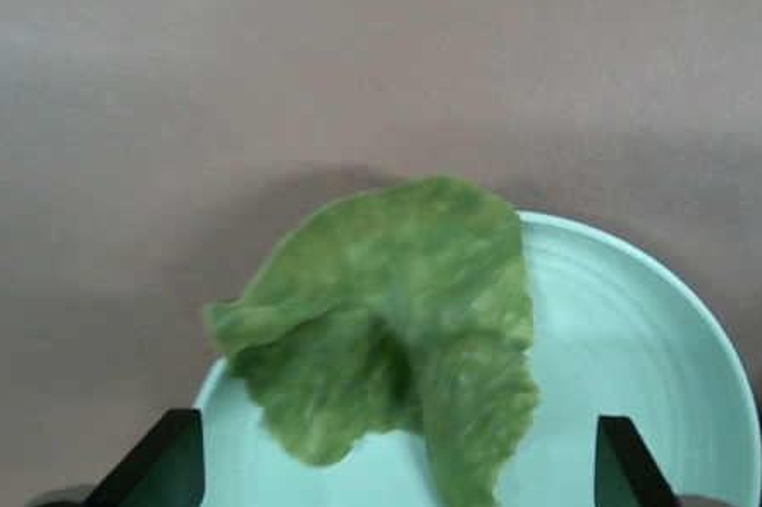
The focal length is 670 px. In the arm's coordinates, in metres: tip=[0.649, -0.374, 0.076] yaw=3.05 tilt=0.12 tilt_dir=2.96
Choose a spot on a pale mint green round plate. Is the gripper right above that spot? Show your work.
Pale mint green round plate: pixel (642, 361)
Where the gripper would land: (390, 359)
Offset right in the image ≈ 0.091 m
Offset up in the image ≈ -0.008 m
Image right, in the arm's axes = (cos(yaw), sin(yaw)) = (cos(3.05), sin(3.05)) = (-0.996, 0.091)
Image up, in the arm's axes = (-sin(yaw), cos(yaw)) = (-0.091, -0.996)
Move = offset right × image right + offset up × image up = 0.091 × (-0.996, 0.091) + (-0.008) × (-0.091, -0.996) = (-0.090, 0.016) m
Target = tip + move = (0.649, -0.374) + (-0.090, 0.016) = (0.559, -0.358) m
Length of the move = √((-0.090)² + 0.016²) = 0.091 m
Lined up (within 0.02 m)? 0.091 ≥ 0.02, so no
